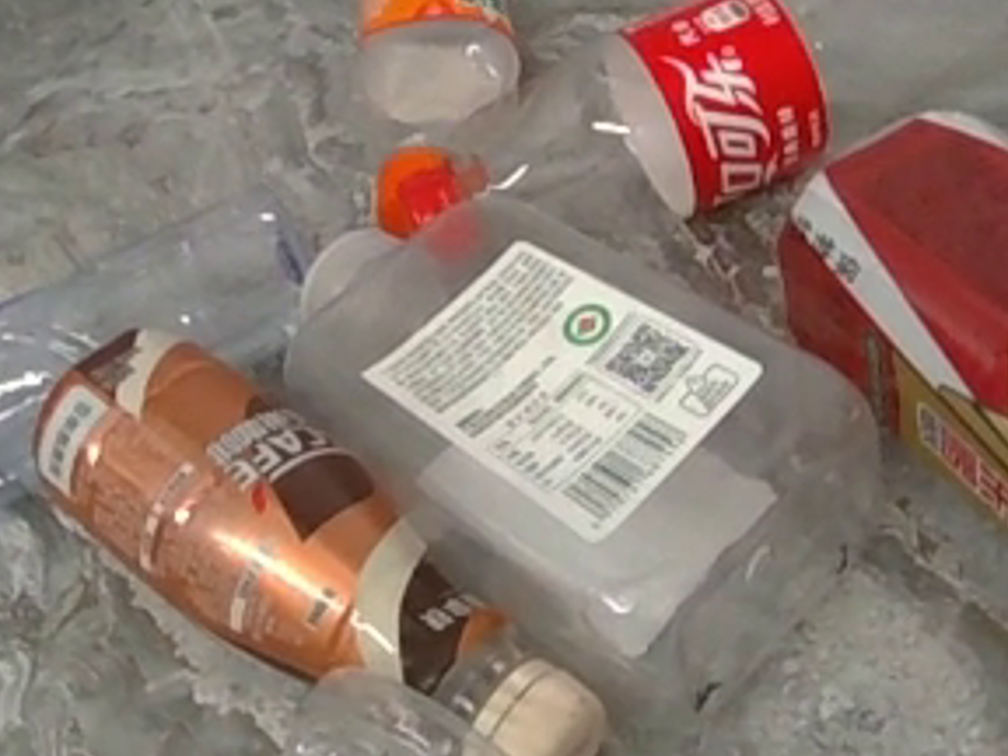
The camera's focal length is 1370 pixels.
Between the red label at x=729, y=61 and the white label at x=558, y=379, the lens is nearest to the white label.
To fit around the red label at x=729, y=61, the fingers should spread 44 mm.
